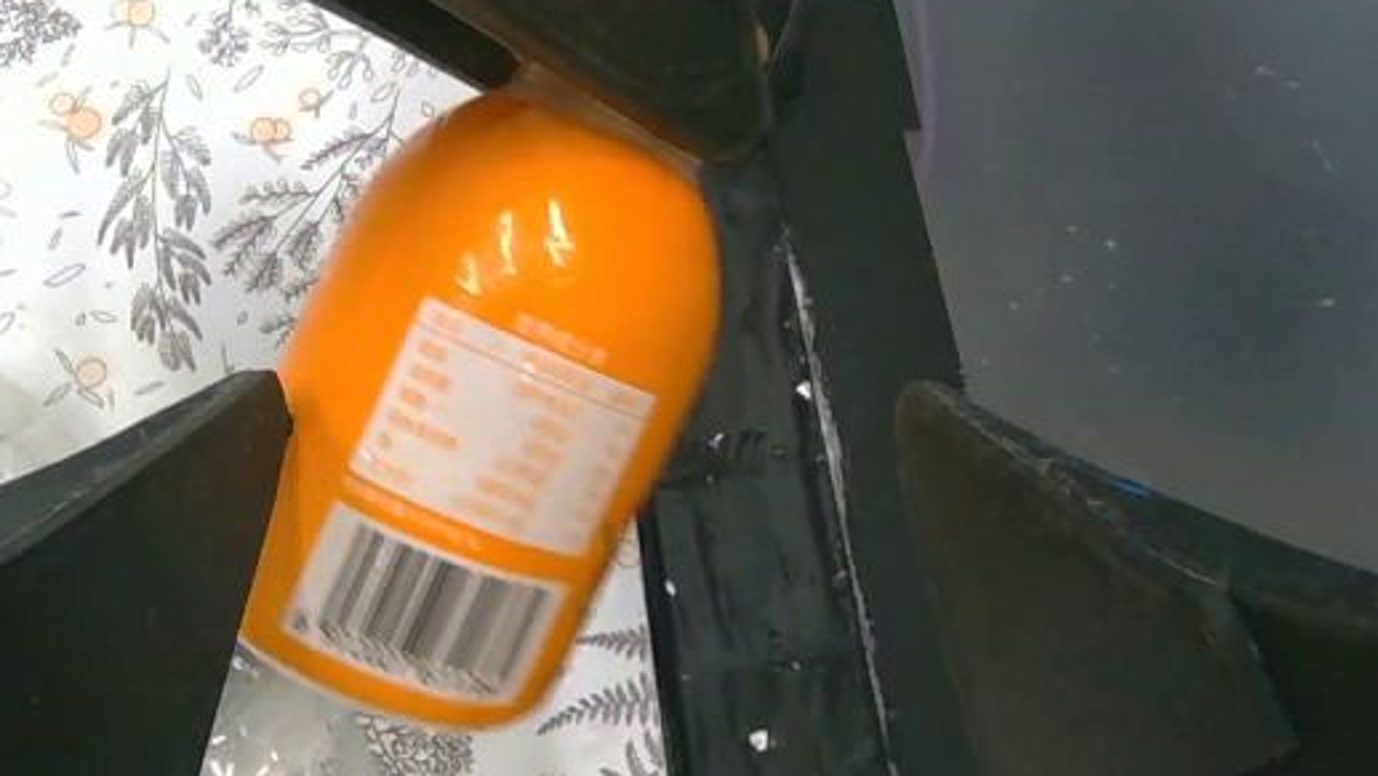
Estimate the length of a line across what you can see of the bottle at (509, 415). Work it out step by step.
Physical size ≈ 5.8 cm
Endpoints: (303, 317), (652, 484)
Apparent size = sqrt((652 - 303)^2 + (484 - 317)^2) = 387 px
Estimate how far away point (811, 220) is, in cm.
38.2
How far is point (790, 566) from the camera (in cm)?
33.7
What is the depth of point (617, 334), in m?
0.145
